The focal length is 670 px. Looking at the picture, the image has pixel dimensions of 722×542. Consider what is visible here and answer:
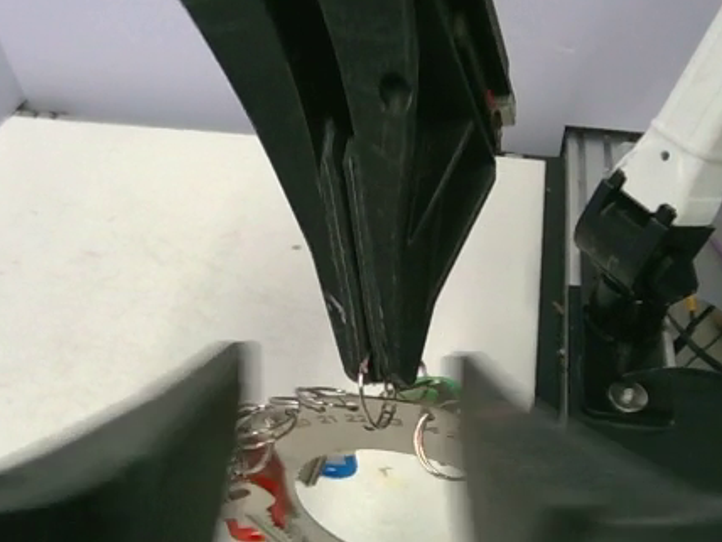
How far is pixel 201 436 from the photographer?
0.102 m

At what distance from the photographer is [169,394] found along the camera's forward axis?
0.110 meters

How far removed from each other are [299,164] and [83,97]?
2.771ft

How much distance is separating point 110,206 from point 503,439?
71.9cm

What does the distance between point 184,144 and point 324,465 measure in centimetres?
67.5

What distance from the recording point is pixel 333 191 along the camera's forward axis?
0.176 metres

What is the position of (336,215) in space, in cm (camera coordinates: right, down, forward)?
(-0.6, -1.5, 17.8)

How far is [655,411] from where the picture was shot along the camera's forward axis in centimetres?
51.8

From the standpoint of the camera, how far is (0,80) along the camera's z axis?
887 mm

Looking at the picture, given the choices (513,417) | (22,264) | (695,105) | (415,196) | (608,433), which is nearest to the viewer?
(513,417)

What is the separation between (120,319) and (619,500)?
60.5 cm

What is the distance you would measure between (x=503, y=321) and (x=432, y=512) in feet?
0.643

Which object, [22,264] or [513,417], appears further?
[22,264]

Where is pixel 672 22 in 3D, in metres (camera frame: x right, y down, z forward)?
(0.322, -0.256, 0.682)

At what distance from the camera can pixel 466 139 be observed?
19.4cm

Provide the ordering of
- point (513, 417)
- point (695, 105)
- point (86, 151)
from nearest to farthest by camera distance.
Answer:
point (513, 417) → point (695, 105) → point (86, 151)

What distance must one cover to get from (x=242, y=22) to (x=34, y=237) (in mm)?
633

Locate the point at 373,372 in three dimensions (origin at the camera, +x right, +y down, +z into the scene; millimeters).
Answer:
(4, 29, 191)

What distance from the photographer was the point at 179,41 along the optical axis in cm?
82.0

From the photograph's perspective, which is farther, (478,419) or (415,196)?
(415,196)

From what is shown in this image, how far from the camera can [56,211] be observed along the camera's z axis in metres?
0.738

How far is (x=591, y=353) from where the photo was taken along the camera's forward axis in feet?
1.832

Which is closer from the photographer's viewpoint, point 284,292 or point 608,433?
point 608,433
